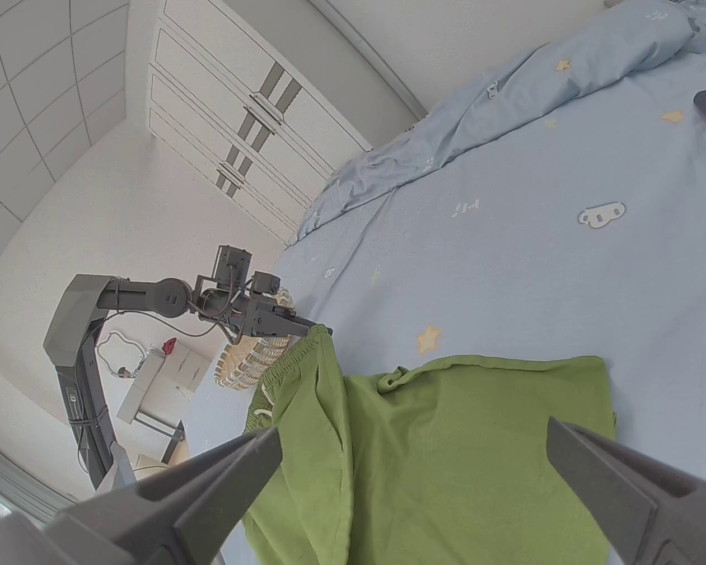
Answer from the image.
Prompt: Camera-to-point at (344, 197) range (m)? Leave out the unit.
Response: 1.001

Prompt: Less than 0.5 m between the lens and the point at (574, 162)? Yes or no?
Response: yes

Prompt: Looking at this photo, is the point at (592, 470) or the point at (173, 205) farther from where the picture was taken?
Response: point at (173, 205)

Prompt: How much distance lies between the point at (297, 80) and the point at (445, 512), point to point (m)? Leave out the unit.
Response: 1.599

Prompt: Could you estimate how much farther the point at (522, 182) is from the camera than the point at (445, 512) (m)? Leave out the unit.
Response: 0.185

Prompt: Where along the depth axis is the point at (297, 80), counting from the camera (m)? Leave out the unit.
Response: 1.239

